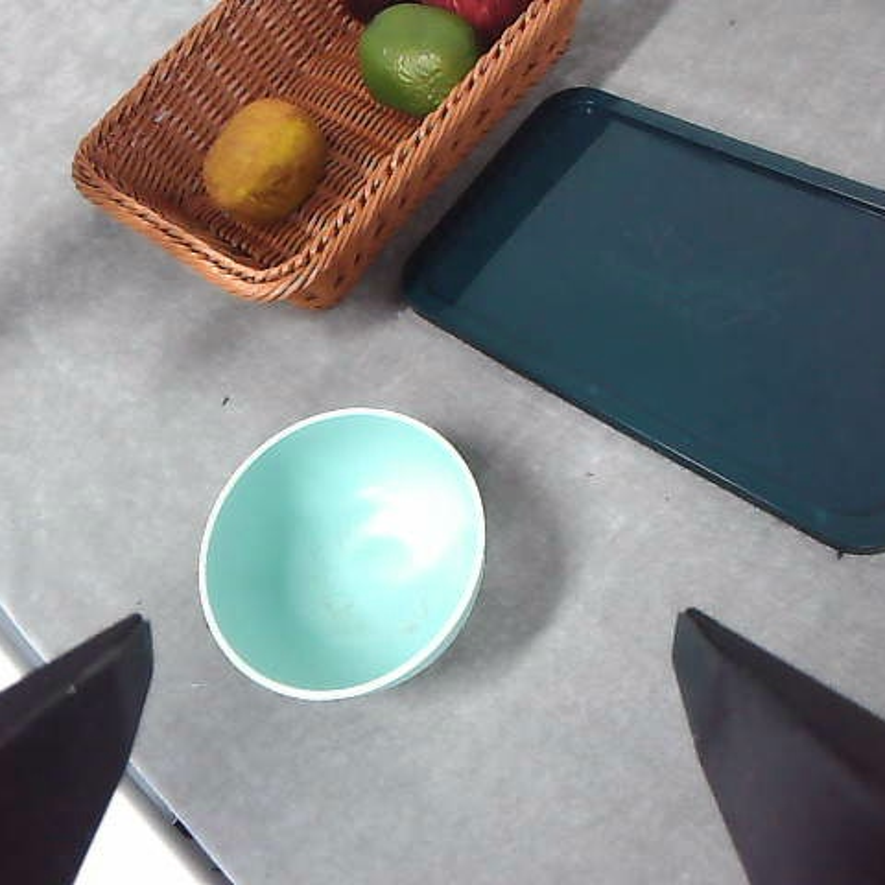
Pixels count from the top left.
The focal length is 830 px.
In the image, the sideways direction toward the plate seen at <712, 295> for the gripper is right.
Decreasing the gripper's distance from the basket seen at <306, 277> requires a lateral move to the left.
The plate seen at <712, 295> sits, compared with the green fruit seen at <417, 56>, to the right in the photo.
In image coordinates, the mint-green bowl seen at <343, 548> lies on the following side of the gripper: left.
Carrying the plate seen at <712, 295> to the golden fruit means a horizontal move to the left in the frame.
the on-screen vertical direction for getting the plate seen at <712, 295> to the green fruit seen at <417, 56> is up
In image terms, the vertical direction the golden fruit must move to reach the mint-green bowl seen at <343, 548> is down.
